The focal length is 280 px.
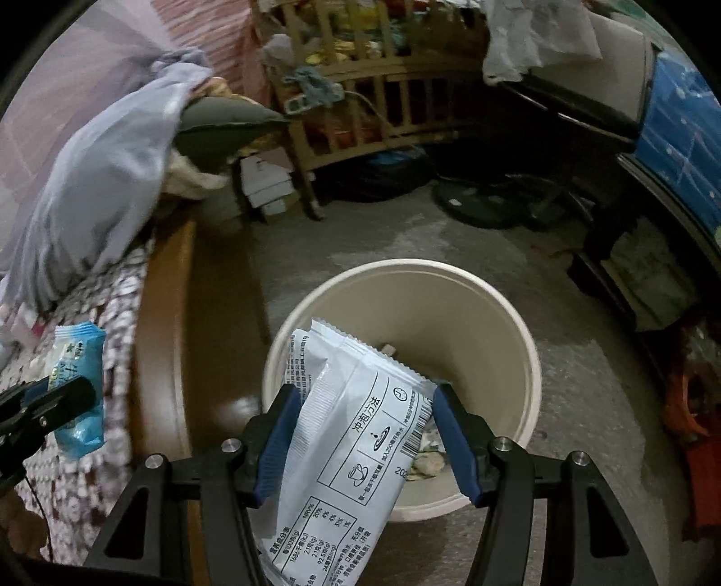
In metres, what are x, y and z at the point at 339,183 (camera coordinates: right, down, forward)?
(-0.084, -0.495, 0.926)

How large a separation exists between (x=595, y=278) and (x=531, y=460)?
81.2 centimetres

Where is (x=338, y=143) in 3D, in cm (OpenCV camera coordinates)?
(-8.2, -58.0, 78.3)

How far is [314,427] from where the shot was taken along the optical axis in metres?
0.105

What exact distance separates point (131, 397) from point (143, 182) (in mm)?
241

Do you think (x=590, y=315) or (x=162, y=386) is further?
(x=590, y=315)

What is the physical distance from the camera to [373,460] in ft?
0.366

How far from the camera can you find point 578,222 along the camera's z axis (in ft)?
2.675

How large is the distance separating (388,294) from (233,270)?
0.308m

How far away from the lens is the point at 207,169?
0.322 metres

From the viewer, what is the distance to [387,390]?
0.382 feet

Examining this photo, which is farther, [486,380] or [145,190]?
[486,380]

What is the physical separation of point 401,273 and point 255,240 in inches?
32.29

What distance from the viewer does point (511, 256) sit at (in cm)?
76.2

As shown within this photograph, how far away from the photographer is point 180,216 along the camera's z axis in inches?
12.62

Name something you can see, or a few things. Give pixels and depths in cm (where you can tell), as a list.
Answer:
- blue wrapper (90, 430)
- grey-blue cloth (103, 180)
- white printed sachet wrapper (347, 442): 10.9 cm
- wooden crib (361, 104): 68.2 cm
- wooden side rail (157, 343): 20.1 cm

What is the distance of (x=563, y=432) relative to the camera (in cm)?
47.8

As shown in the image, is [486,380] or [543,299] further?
[543,299]
